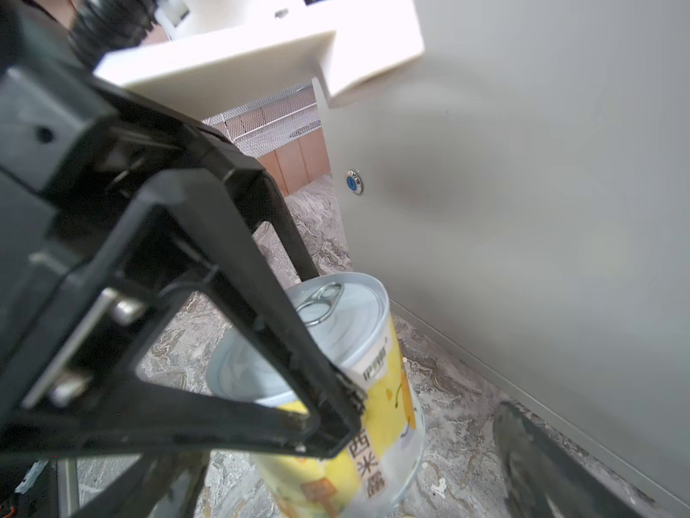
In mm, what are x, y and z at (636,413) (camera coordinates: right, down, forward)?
(201, 99, 197)

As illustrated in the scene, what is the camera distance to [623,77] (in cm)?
12.1

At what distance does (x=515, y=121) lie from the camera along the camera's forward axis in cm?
16.3

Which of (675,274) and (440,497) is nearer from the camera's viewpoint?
(675,274)

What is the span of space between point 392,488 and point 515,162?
173 mm

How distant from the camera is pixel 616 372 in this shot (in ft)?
0.63

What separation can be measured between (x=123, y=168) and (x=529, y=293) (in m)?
0.24

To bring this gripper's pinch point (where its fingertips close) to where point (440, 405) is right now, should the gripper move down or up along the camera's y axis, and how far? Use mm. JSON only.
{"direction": "down", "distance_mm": 94}

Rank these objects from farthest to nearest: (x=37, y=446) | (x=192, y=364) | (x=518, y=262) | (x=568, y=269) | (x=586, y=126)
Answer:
(x=192, y=364), (x=518, y=262), (x=568, y=269), (x=586, y=126), (x=37, y=446)

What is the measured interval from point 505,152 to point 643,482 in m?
0.26

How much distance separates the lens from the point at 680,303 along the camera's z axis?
0.15 metres

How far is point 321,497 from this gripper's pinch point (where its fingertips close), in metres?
0.03

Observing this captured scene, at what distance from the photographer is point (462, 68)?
170 mm

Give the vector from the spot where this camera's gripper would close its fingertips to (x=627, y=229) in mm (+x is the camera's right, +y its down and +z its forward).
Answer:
(146, -63, 52)

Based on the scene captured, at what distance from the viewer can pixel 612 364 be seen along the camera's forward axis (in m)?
0.19

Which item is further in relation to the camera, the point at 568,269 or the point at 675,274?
the point at 568,269

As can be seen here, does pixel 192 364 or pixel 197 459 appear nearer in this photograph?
pixel 197 459

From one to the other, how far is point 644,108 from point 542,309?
0.438 ft

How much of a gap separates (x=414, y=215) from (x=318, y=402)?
0.22m

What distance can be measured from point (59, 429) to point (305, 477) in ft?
0.21

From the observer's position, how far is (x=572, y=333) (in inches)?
8.00

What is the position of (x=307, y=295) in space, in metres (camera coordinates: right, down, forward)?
(-0.018, 0.016, 0.138)

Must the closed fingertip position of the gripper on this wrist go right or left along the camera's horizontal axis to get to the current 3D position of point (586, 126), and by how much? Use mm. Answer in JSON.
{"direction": "right", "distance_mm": 118}

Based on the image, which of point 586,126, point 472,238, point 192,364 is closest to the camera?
point 586,126

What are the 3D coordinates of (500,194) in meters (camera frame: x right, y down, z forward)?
(0.105, -0.041, 0.192)

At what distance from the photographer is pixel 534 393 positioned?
267mm

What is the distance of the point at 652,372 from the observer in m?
0.17
